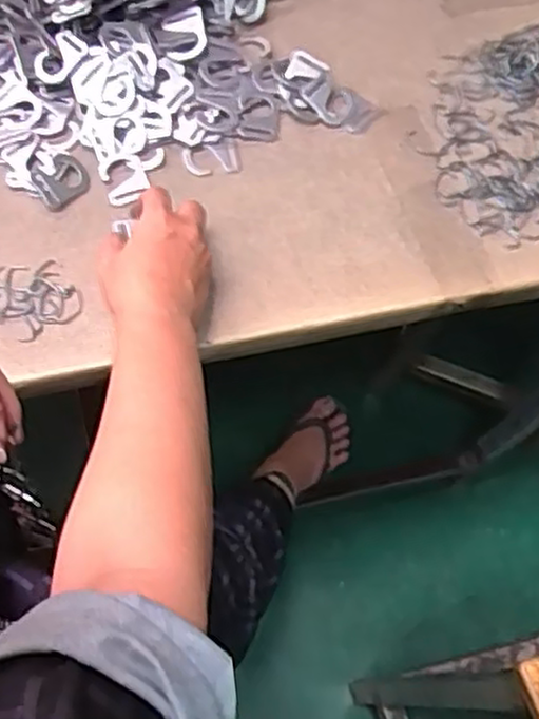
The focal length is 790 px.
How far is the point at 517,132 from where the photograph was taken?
0.697m

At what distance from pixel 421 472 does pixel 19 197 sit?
882 mm

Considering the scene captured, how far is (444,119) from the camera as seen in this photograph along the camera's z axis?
693 mm

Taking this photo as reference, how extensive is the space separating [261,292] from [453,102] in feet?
0.845

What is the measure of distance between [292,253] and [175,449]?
26.1cm

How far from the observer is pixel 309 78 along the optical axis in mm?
673

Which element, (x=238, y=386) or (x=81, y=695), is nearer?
(x=81, y=695)

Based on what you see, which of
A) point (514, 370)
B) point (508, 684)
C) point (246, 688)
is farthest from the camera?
point (514, 370)

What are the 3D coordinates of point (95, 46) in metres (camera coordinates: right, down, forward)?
(-0.142, -0.254, 0.640)

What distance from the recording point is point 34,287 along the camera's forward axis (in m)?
0.574

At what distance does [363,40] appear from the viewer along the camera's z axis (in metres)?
0.725

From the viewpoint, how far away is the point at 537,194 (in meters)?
0.667

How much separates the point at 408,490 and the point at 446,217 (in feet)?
2.659

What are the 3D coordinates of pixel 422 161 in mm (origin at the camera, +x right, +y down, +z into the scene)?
(122, -160, 667)

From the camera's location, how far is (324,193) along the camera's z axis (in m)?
0.649

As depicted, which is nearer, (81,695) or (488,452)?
(81,695)

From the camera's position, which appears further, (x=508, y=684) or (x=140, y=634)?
(x=508, y=684)

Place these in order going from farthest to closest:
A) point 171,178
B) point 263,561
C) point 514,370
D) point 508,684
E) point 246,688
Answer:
point 514,370, point 246,688, point 263,561, point 508,684, point 171,178

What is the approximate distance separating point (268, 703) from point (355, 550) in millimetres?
283

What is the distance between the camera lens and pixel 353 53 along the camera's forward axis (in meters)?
0.715

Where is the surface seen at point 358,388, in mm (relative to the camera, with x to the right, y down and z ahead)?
(155, 53, 1440)

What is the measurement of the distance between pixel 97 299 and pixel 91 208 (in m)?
0.084

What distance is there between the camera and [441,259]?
2.047 ft
